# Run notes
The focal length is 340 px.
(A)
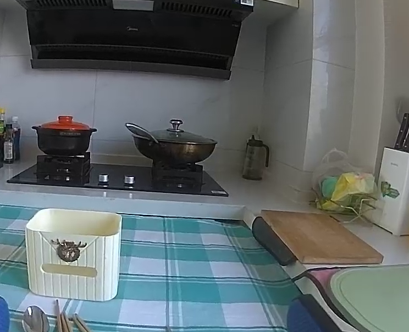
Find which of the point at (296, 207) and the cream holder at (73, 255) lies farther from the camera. point at (296, 207)
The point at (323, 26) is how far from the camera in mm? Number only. 1096
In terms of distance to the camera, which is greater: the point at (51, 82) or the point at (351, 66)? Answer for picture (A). point at (51, 82)
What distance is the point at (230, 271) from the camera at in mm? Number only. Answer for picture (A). 710
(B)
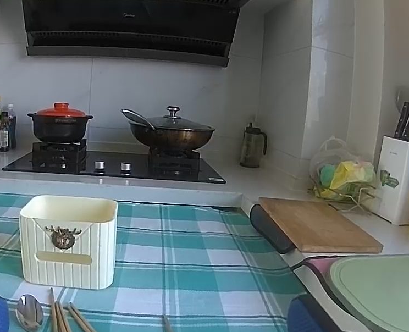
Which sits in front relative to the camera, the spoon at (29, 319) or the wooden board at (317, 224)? spoon
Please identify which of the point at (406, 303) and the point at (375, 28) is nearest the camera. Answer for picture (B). point at (406, 303)
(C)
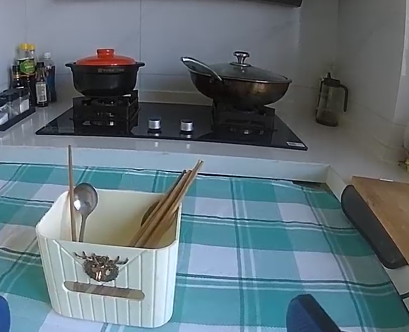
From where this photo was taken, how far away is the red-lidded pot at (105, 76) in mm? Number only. 953
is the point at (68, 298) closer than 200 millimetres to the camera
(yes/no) No.
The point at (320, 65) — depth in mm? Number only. 1285
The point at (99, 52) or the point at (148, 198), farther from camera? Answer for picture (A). point at (99, 52)
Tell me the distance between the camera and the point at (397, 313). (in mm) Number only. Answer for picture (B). 416
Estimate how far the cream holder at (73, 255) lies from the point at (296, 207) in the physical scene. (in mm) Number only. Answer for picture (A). 781
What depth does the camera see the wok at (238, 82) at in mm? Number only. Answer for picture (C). 909
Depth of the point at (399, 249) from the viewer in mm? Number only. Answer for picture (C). 470
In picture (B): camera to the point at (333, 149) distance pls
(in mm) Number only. 1112
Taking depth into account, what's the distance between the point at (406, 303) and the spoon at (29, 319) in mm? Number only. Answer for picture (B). 581
